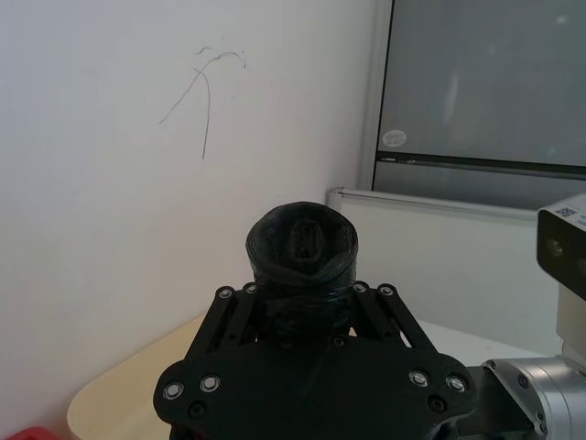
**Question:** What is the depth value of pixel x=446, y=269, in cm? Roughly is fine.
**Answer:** Approximately 84 cm

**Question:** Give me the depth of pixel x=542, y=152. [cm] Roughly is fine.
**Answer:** Approximately 97 cm

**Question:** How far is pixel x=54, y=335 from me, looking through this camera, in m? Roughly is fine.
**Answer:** Approximately 0.34 m

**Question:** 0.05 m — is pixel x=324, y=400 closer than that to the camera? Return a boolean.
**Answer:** False

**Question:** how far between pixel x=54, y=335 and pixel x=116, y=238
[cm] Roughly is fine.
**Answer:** Approximately 11 cm

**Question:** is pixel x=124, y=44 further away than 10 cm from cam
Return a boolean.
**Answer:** True

